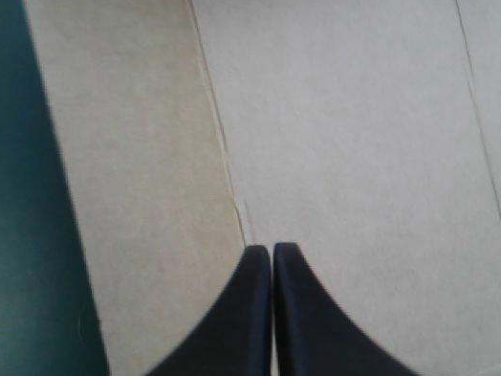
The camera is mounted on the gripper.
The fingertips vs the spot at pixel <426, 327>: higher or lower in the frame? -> higher
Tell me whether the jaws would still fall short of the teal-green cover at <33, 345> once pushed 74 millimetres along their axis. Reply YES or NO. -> YES
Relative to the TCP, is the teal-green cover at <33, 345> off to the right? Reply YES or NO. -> NO
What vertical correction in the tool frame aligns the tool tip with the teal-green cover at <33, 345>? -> down 119 millimetres
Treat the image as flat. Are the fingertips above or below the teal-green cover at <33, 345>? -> above
